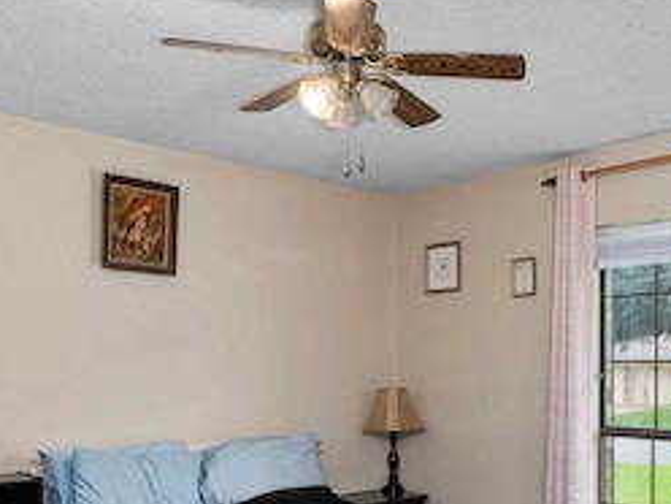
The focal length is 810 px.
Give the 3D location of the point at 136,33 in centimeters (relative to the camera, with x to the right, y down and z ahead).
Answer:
(-64, -70, 289)

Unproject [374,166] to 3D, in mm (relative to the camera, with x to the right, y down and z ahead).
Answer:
(230, -439, 4477)

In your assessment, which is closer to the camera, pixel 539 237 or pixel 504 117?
pixel 504 117

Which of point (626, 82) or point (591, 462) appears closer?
point (626, 82)

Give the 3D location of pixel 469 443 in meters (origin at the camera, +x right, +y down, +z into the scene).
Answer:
(0.78, 1.10, 4.49)

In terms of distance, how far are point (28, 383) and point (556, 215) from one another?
2.66 metres

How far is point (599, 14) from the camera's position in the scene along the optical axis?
2589mm

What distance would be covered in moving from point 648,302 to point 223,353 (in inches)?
87.3

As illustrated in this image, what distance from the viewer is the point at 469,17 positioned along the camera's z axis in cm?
261

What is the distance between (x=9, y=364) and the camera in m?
3.69

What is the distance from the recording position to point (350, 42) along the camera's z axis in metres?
2.36

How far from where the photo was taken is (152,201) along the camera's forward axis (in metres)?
4.16

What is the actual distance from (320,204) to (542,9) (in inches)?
95.7

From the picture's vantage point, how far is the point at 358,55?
7.72 ft

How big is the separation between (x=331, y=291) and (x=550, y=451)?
5.33 ft

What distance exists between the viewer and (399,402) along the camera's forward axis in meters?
4.69

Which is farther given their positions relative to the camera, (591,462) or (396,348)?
(396,348)

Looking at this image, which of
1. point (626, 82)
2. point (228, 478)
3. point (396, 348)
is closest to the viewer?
point (626, 82)

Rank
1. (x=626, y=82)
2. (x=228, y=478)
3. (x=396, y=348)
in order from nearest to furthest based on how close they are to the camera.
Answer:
(x=626, y=82) → (x=228, y=478) → (x=396, y=348)

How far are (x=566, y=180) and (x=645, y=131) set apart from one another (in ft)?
1.53

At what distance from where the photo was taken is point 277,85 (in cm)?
329

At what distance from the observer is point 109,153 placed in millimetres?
4093

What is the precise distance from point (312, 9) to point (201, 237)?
1970 millimetres
